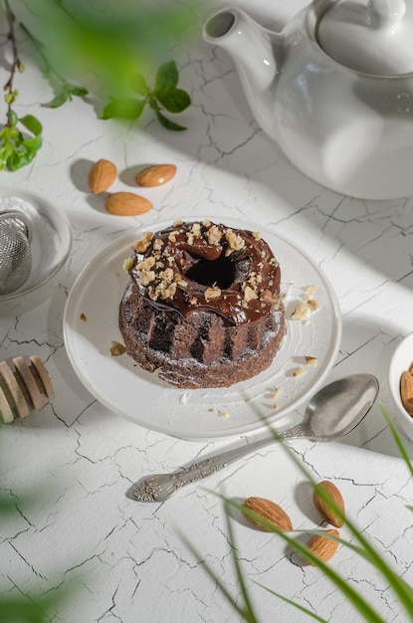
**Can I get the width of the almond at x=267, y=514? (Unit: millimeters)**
14

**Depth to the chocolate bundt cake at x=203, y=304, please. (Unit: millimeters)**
548

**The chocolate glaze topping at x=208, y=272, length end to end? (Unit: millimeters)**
72

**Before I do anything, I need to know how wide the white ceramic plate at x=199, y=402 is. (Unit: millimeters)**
133

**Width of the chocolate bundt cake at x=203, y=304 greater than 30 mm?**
Yes.

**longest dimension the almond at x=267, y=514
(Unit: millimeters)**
26

